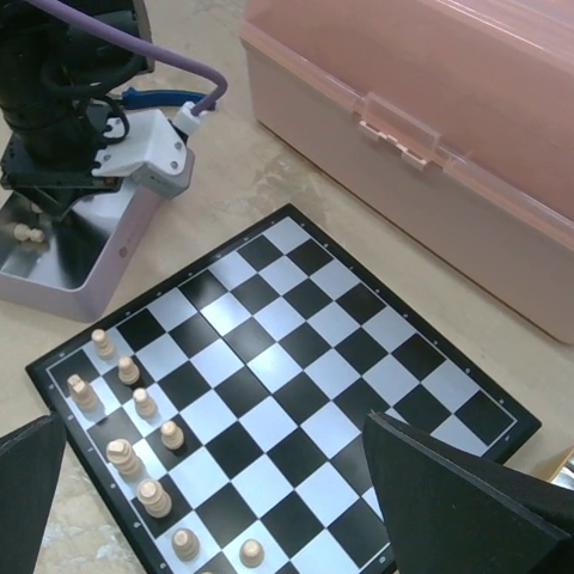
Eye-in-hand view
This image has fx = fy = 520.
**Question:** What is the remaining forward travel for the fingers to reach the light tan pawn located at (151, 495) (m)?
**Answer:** The axial distance from the jaws to the light tan pawn located at (151, 495) is 0.068 meters.

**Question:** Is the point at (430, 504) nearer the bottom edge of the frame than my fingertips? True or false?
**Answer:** True.

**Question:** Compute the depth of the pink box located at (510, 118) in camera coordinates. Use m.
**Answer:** In camera coordinates, the pink box located at (510, 118) has a depth of 0.347 meters.

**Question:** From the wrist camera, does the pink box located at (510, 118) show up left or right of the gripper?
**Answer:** To reach the pink box located at (510, 118), the hand has to go right.

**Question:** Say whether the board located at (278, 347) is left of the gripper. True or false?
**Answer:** false

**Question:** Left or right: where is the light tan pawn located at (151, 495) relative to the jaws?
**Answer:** With the gripper as reference, the light tan pawn located at (151, 495) sits to the left.

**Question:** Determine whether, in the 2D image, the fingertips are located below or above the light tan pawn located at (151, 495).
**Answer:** In the 2D image, the fingertips are above the light tan pawn located at (151, 495).

